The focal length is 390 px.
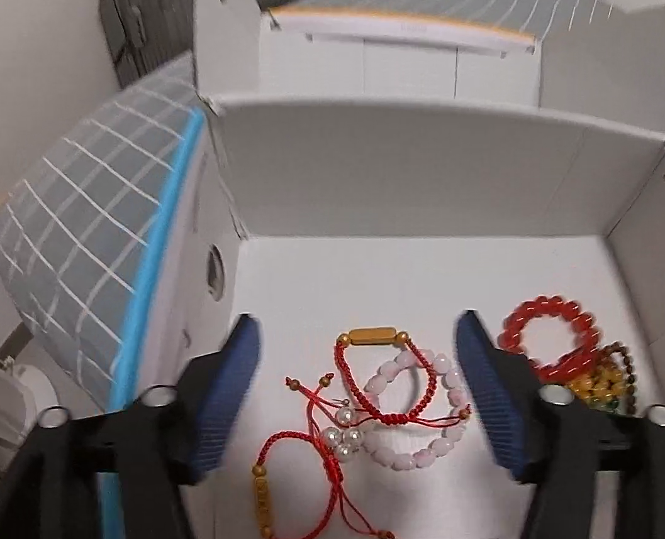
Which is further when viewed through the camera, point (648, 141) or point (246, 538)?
point (648, 141)

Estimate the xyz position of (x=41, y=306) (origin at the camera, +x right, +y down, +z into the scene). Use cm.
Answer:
(-25.9, 4.1, 27.2)

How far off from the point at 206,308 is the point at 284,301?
6.7cm

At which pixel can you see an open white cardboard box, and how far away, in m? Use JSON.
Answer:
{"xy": [421, 168], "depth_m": 0.235}

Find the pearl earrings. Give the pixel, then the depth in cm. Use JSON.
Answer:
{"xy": [341, 428], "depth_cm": 21.6}

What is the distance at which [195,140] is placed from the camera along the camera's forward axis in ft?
0.59

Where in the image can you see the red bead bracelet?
[548, 328]

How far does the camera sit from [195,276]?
187 mm

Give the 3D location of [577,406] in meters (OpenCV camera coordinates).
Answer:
(0.052, 0.031, 0.068)

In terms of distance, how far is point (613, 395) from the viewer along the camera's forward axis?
0.20 meters

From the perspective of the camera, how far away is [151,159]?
0.33m

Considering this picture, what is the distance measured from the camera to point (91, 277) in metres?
0.27

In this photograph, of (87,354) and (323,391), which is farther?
(87,354)

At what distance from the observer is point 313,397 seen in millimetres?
225

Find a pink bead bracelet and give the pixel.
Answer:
(424,456)

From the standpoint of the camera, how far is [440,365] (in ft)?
0.76

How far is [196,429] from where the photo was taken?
72 millimetres

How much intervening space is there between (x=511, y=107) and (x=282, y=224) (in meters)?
0.17

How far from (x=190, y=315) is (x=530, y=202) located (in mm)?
243

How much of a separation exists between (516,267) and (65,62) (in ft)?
2.87

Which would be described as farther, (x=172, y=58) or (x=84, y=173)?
(x=172, y=58)
